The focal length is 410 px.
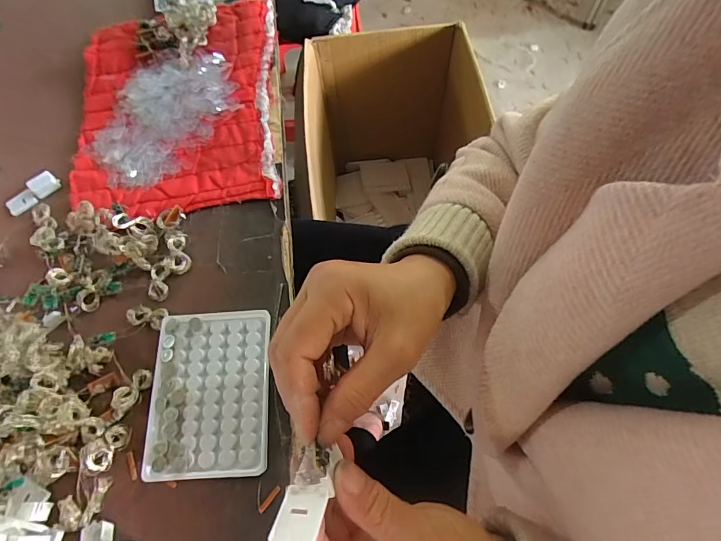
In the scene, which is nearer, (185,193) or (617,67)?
(617,67)

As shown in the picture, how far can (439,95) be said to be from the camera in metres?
1.006

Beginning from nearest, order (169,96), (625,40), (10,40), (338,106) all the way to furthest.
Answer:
(625,40)
(169,96)
(10,40)
(338,106)

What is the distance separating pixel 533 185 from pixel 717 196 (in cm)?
8.9

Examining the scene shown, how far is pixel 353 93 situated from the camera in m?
0.969

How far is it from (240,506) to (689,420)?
299 millimetres

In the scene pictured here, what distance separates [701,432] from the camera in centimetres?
16.9

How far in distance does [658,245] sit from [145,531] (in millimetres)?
385

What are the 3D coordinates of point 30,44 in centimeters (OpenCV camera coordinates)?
(-43.3, -29.7, 53.5)

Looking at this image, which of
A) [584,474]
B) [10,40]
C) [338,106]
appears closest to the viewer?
[584,474]

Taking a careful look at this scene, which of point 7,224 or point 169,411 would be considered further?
point 7,224

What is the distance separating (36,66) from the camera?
520mm

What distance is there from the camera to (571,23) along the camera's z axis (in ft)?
4.984

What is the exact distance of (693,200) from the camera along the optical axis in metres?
0.157

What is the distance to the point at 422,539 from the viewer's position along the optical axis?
0.197 metres

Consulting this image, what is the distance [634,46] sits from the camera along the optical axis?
0.189 m

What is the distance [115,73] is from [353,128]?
653 millimetres

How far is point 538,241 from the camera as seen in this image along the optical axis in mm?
241

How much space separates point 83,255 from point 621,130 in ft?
1.466

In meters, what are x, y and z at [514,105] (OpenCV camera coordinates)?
(0.533, -0.570, 1.408)

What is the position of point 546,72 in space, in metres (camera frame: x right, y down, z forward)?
(0.658, -0.702, 1.445)

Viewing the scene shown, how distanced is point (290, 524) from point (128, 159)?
1.347ft

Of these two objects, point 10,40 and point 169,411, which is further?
point 10,40
